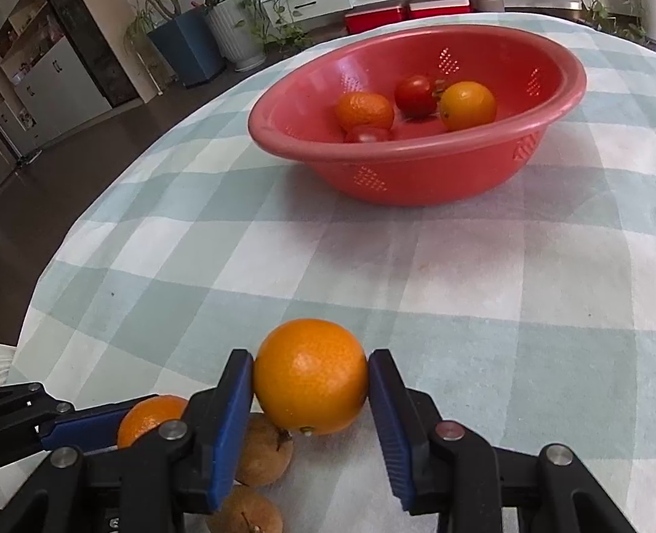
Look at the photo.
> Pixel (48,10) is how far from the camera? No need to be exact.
Approx. 210 centimetres
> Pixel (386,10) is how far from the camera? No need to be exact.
Approx. 173 centimetres
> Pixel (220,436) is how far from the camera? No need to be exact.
Approx. 8 centimetres
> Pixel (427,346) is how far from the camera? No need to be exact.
Approx. 15 centimetres
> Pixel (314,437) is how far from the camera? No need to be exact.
Approx. 13 centimetres
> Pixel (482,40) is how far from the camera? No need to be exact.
Approx. 22 centimetres
